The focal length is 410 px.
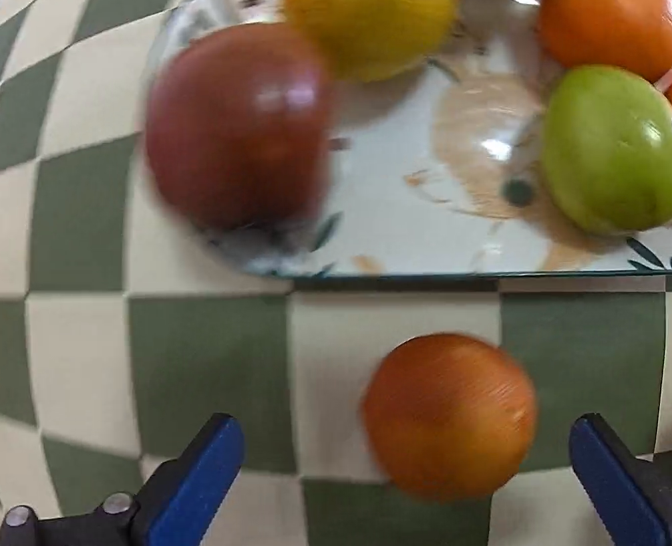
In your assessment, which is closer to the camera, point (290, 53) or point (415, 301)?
point (290, 53)

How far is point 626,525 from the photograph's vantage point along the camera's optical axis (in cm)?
6.0

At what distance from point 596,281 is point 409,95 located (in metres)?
0.106

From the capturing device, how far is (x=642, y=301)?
13.7 centimetres

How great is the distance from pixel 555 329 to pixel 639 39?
118 mm

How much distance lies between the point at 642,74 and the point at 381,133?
0.103 m

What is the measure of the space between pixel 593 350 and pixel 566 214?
2.42 inches

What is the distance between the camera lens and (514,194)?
0.140 meters

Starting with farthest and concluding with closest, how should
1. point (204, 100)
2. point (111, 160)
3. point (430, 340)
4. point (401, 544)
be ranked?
point (111, 160) → point (401, 544) → point (430, 340) → point (204, 100)

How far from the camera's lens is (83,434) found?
17.3cm

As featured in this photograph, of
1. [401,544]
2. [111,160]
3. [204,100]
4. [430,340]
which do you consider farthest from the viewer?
[111,160]

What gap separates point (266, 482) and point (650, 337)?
0.584 feet

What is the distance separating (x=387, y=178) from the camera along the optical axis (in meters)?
0.147

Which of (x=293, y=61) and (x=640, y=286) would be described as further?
(x=640, y=286)

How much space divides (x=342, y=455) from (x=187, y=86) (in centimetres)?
14.0

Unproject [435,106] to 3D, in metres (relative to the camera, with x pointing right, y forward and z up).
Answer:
(0.037, 0.147, 0.065)

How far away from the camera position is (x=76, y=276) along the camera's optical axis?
0.580 feet

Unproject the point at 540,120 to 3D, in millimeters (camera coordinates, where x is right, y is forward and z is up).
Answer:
(79, 141, 63)

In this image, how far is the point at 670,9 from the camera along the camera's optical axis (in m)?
0.090

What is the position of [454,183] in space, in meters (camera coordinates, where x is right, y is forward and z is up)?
(0.043, 0.144, 0.033)

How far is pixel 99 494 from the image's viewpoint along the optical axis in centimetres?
17.1

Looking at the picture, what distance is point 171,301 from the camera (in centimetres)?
16.7
